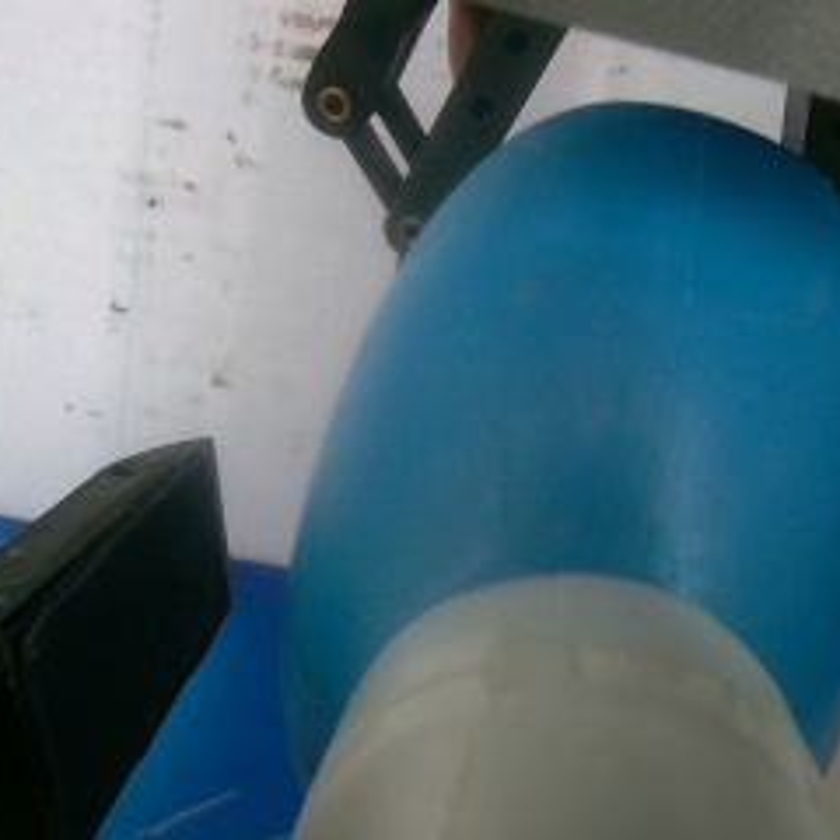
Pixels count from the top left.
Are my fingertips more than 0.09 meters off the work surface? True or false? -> true
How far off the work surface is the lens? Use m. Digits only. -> 0.319
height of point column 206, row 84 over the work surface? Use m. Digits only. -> 0.000
